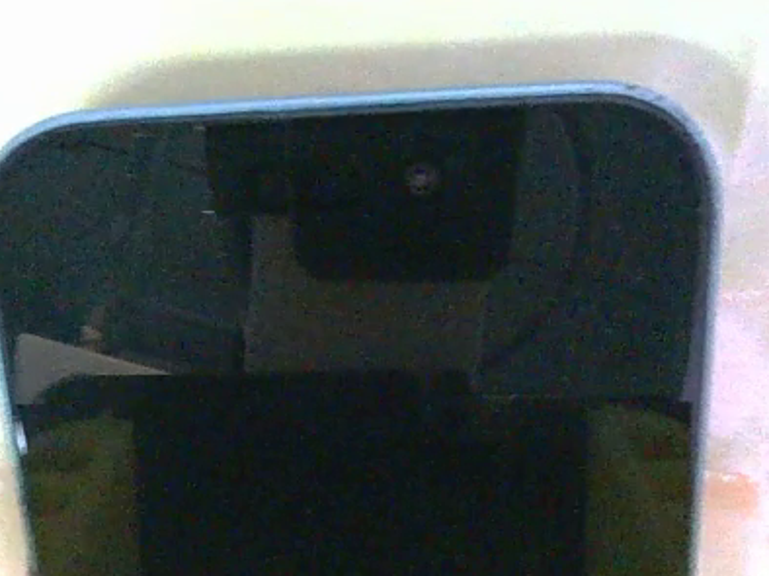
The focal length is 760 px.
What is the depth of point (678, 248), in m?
0.073
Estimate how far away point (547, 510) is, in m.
0.080
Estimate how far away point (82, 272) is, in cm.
7.4
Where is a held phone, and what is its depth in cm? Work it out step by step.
Position in the image: (350, 491)
Opposite edges: (20, 461), (697, 461)
Size in pixels = 697 − 20 = 677 px
Real size ≈ 7.1 cm
Distance = focal length × real size ÷ size in pixels = 760 × 7.1 ÷ 677 = 8.0 cm
